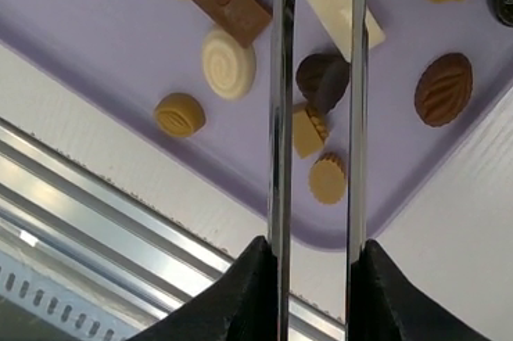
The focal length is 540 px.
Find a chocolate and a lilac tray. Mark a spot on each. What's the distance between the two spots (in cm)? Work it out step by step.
Chocolate: pixel (444, 88), depth: about 25.2 cm
Lilac tray: pixel (47, 15), depth: about 28.3 cm
Gap in the image plane: about 20.6 cm
Depth gap = 28.3 - 25.2 = 3.1 cm
Straight-line distance = sqrt(gap in the image plane^2 + depth gap^2) = sqrt(20.6^2 + 3.1^2) = 20.8 cm
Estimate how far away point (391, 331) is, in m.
0.083
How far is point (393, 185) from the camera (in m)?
0.293
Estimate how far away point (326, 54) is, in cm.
25.6
